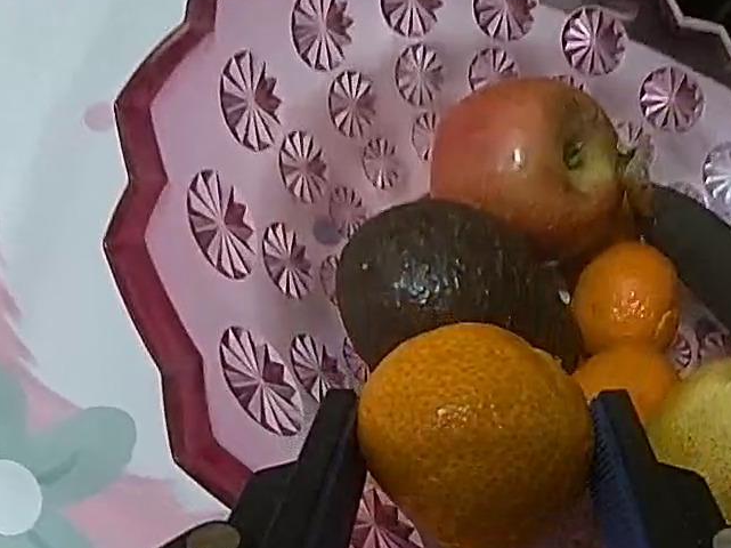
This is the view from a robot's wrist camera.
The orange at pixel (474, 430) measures 1.4 inches across.
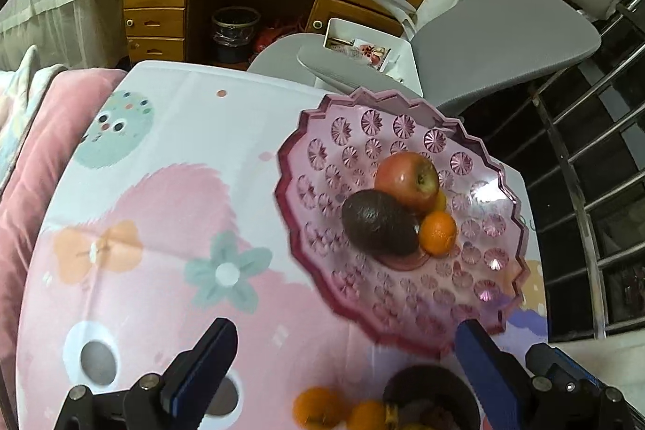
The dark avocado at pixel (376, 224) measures 2.6 inches across.
